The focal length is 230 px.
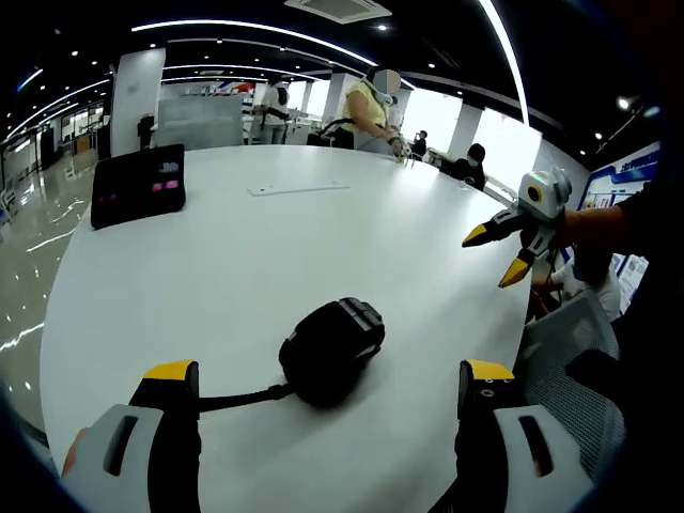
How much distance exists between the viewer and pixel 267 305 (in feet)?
0.84

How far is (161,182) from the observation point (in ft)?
1.11

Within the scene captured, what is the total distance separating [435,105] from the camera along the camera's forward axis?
4.42m

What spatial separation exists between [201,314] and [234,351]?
0.06m

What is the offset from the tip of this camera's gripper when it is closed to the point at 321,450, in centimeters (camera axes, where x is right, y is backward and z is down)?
(-1.6, -2.4, 10.1)

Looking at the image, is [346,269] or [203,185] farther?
[203,185]

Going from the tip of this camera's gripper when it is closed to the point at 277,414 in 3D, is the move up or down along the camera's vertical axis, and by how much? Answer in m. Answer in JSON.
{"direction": "down", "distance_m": 0.075}

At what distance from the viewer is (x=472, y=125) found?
12.933 ft

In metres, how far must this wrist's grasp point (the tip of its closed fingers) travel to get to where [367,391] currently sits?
0.11

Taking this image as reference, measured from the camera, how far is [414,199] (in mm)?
762

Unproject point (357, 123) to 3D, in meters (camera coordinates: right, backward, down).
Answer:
(0.150, -1.367, -0.958)

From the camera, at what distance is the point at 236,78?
450.4 cm

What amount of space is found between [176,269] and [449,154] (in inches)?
235.65

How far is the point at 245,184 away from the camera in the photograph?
1.776 feet

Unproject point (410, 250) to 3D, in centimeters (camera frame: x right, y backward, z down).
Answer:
(15.2, -44.0, -2.0)

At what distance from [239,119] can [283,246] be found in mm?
1002

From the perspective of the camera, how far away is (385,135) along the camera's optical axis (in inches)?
52.77

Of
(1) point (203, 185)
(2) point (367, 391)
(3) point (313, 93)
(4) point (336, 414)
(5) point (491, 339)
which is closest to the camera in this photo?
(4) point (336, 414)

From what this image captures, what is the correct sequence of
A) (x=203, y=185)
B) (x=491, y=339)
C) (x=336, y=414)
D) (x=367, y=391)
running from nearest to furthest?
(x=336, y=414)
(x=367, y=391)
(x=491, y=339)
(x=203, y=185)

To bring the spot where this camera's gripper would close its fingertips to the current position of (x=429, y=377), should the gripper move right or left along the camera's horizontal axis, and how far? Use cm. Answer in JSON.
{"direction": "right", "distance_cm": 10.3}

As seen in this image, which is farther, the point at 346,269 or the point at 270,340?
the point at 346,269

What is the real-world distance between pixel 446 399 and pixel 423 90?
674.6 centimetres

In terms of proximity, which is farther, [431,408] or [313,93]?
[313,93]

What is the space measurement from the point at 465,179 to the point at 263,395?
2207mm

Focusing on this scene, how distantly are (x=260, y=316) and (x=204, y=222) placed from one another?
239 mm

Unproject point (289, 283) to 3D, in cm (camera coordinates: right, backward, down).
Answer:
(-6.2, -29.4, 3.1)

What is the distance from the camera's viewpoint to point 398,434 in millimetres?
163
